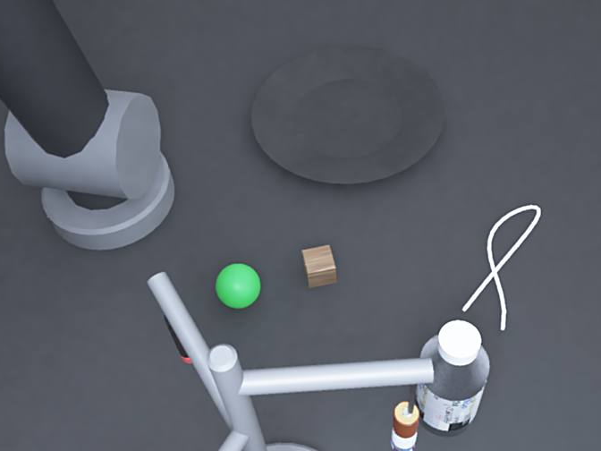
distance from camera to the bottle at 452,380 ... 54.4cm
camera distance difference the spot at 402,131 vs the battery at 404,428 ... 42.3cm
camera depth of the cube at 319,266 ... 70.0cm
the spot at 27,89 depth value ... 58.8cm
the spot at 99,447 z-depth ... 63.8cm
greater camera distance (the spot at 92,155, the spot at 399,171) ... the spot at 399,171
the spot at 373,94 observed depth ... 86.9cm
